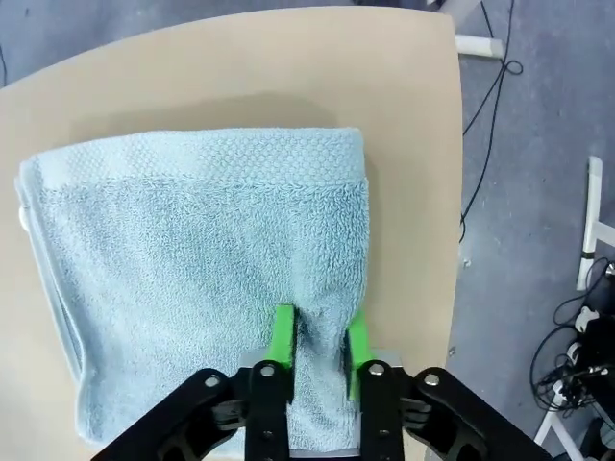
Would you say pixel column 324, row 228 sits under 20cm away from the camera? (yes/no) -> yes
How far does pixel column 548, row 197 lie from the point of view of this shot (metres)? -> 0.988m
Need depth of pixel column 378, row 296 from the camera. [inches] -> 6.4in
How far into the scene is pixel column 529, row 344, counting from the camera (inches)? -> 44.8in
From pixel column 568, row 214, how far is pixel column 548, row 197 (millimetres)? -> 120mm
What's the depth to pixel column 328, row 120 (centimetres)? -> 14.4cm
